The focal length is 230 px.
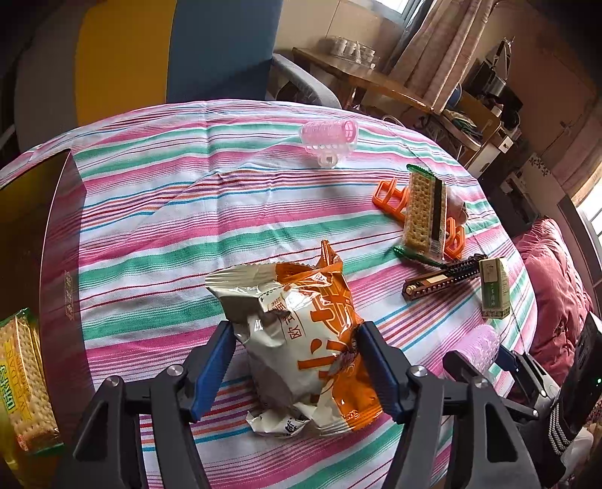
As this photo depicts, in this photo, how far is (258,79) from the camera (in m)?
0.650

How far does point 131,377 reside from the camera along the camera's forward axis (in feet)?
0.341

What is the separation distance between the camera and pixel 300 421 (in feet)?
0.314

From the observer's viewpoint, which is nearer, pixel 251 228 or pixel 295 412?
pixel 295 412

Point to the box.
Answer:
(57, 241)

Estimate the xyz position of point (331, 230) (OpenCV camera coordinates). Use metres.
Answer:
(0.032, -0.030, 0.208)

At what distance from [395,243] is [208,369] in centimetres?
20.7

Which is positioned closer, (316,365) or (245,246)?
(316,365)

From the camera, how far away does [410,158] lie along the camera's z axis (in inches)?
13.72

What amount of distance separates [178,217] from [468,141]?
5.453 feet

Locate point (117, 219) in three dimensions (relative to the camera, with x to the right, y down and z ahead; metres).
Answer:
(-0.155, -0.038, 0.154)

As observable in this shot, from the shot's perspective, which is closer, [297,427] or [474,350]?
[297,427]

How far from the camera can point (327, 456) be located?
108mm

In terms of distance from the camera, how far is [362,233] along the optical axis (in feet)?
0.709

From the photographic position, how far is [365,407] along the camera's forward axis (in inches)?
4.43

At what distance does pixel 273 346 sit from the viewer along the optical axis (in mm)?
98

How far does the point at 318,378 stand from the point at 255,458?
2.79 inches

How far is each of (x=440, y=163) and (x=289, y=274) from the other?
0.461 metres
